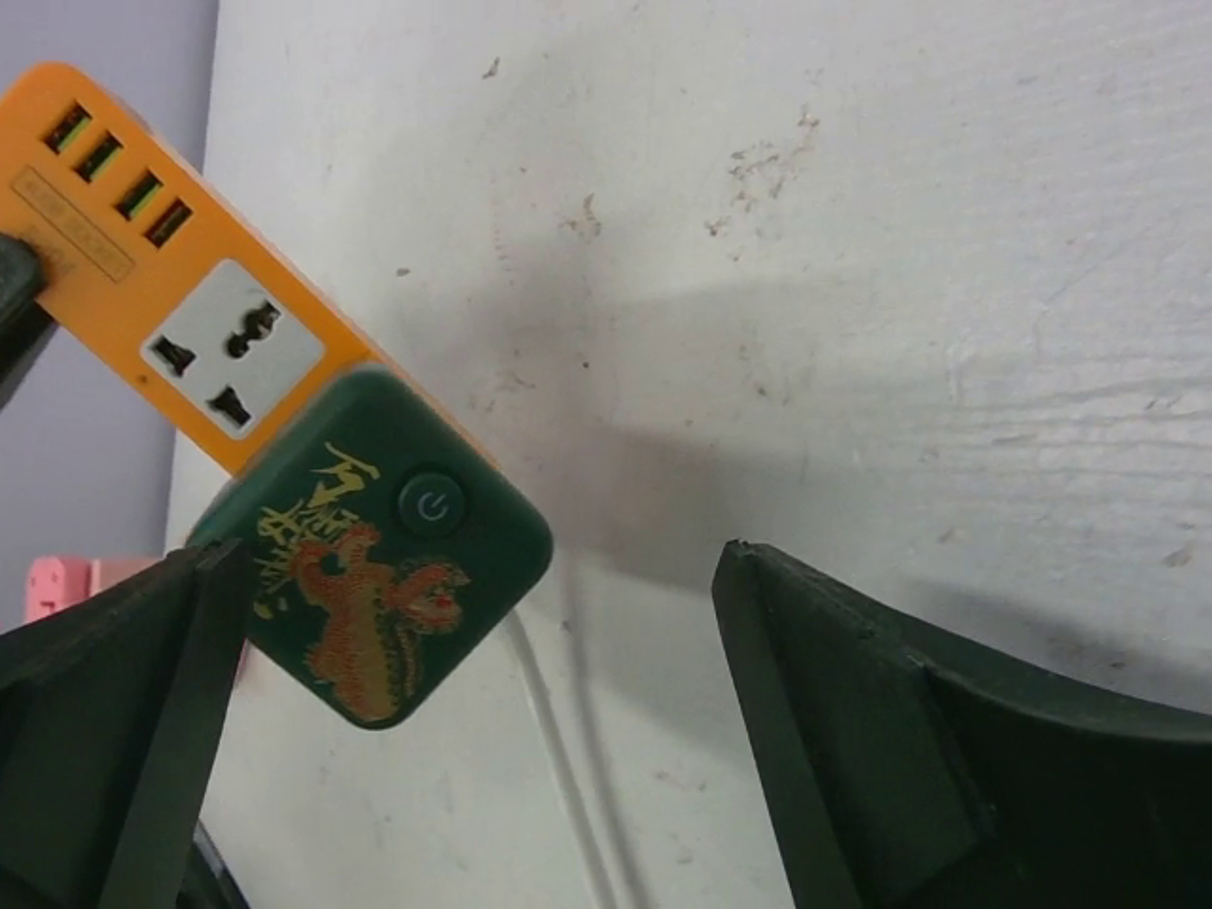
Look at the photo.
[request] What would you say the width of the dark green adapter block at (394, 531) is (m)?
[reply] The dark green adapter block at (394, 531): about 0.056 metres.
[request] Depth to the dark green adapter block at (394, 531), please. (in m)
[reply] I'd say 0.157 metres.
